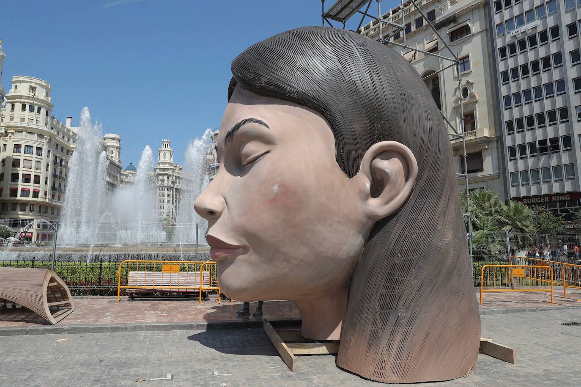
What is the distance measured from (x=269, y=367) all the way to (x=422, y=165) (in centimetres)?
277

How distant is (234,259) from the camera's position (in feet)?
11.1

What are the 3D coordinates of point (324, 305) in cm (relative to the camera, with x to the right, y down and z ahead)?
(35, 115, 394)

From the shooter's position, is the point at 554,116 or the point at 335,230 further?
the point at 554,116

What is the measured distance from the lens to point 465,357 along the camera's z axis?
344 cm

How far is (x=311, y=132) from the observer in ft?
11.0

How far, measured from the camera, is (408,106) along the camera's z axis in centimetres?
346

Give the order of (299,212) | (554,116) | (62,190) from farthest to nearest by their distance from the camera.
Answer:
(62,190) > (554,116) > (299,212)

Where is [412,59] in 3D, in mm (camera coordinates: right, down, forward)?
(11038, -12048, 34438)

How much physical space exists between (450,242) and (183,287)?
26.2 ft

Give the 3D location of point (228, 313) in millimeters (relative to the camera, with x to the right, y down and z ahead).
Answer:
(-1317, 2552, 8117)

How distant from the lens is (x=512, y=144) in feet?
97.8

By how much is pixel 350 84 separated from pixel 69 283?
10501 mm

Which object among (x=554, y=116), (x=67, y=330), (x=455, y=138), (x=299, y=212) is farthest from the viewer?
(x=554, y=116)

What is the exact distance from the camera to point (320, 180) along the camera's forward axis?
321 cm

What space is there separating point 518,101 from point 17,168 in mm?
58415

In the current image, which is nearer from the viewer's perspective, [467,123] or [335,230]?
[335,230]

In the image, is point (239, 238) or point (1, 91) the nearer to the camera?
point (239, 238)

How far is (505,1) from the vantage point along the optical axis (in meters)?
30.6

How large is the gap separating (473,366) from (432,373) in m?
0.57

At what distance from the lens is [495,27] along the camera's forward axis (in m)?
30.8

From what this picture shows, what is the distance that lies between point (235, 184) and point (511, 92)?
33019 mm

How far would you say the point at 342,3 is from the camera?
380 inches
